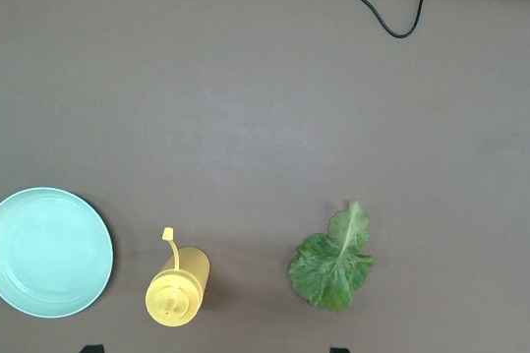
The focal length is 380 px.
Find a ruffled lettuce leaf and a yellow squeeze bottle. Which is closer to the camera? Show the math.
Ruffled lettuce leaf: pixel (331, 262), depth ~ 57.2 cm
Yellow squeeze bottle: pixel (177, 288), depth ~ 41.7 cm
Depths: 41.7 < 57.2
Closer: yellow squeeze bottle
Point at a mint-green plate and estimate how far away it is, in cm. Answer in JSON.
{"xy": [47, 252], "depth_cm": 58.1}
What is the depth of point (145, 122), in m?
0.567
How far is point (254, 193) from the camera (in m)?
0.577
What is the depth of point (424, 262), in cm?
58.8
